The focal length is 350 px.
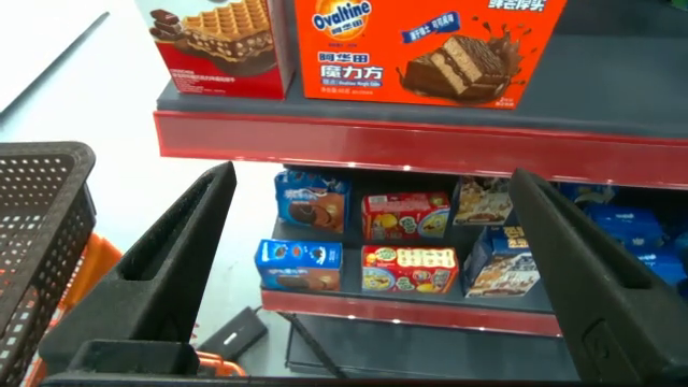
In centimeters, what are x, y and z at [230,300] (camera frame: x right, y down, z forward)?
(-32.7, 29.4, 102.0)

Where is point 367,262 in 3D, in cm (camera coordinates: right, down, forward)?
(3.5, 9.5, 52.6)

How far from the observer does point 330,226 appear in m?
0.62

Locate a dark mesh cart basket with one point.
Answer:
(39, 225)

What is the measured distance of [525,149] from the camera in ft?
0.93

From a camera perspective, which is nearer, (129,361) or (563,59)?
(129,361)

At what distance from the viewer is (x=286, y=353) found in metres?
0.86

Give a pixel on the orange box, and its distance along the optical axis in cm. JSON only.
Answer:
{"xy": [431, 48], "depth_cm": 24.5}

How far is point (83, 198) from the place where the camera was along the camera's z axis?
0.32 m

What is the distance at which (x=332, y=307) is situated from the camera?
58.0 centimetres

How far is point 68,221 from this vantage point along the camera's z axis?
296mm

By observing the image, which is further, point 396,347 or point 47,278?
point 396,347

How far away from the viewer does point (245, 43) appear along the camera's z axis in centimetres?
24.6

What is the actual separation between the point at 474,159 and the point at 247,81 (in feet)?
0.63

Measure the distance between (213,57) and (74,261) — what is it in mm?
219

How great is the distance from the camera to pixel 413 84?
27.0 centimetres

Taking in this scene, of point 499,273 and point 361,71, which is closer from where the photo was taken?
point 361,71

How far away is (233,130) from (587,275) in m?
0.26

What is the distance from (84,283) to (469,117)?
0.36 metres
